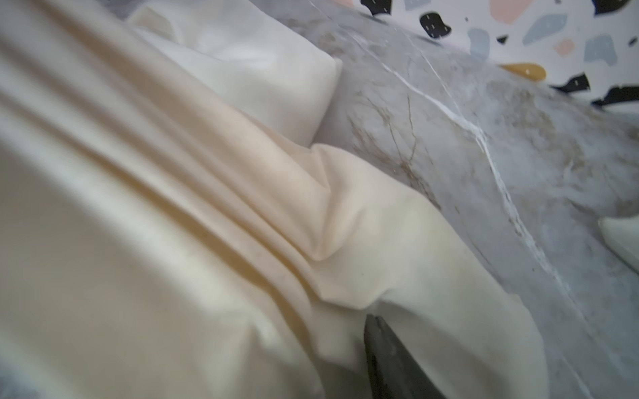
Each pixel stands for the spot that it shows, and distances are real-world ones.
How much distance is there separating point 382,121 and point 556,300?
0.211 m

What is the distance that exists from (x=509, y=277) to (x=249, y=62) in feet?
0.867

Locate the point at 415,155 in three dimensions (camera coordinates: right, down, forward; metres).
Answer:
(0.101, -0.043, 0.240)

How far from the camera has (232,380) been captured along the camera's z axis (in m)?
0.063

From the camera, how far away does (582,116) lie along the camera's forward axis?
26.8 cm

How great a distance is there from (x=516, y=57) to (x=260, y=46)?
1.157ft

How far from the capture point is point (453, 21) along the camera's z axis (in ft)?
1.069

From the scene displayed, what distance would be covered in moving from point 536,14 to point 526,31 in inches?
0.65

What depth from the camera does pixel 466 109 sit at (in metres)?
0.269

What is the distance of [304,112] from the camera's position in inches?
7.33

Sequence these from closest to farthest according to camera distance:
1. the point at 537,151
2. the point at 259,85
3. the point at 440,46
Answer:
the point at 259,85 < the point at 537,151 < the point at 440,46

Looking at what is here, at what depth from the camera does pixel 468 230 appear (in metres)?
0.207

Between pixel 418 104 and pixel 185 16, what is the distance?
0.805 feet

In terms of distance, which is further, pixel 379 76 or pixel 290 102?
pixel 379 76

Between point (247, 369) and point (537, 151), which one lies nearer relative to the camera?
point (247, 369)

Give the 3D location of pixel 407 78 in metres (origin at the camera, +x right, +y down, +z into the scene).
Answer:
(0.111, -0.143, 0.288)

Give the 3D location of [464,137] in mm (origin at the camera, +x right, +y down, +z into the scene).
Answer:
(159, -63, 251)

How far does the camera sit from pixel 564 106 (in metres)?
0.274

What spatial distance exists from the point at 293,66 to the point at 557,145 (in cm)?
29.1

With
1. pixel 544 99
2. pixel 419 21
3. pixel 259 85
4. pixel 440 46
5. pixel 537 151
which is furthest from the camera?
pixel 419 21

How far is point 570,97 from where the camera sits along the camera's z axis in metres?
0.290

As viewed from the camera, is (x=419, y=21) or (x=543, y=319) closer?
(x=543, y=319)

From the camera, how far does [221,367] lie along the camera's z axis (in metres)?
0.089
